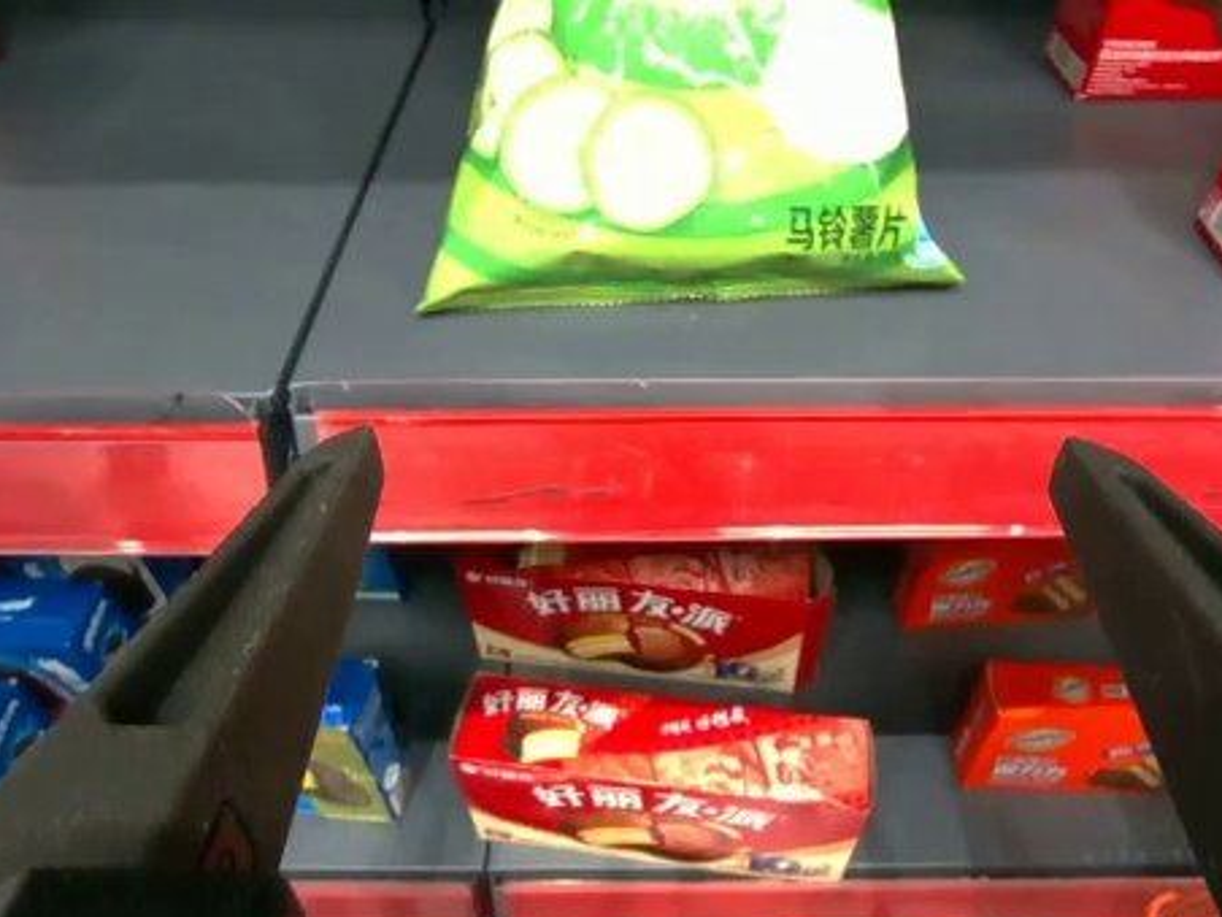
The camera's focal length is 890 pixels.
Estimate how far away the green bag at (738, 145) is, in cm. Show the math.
Actual size ~ 13.4 cm
Edges: (466, 156), (906, 139)
Size in the image = sqrt((906 - 466)**2 + (156 - 139)**2) = 440 px
Depth = focal length * actual size / size in the image = 890 * 13.4 / 440 = 27.1 cm
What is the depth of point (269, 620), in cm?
8.6
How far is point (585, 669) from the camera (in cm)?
66.6
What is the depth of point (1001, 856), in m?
0.584
